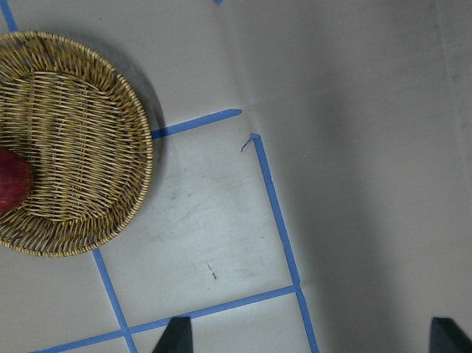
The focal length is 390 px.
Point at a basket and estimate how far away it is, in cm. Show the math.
Pixel: (73, 119)
Edge pixels: (76, 43), (76, 253)
Size in the image = 253 - 43 = 210 px
Real size ≈ 23.3 cm
Depth = focal length · real size / size in the image = 390 · 23.3 / 210 = 43.3 cm
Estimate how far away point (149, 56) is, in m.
0.448
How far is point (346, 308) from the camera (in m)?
0.506
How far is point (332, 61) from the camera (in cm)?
45.1
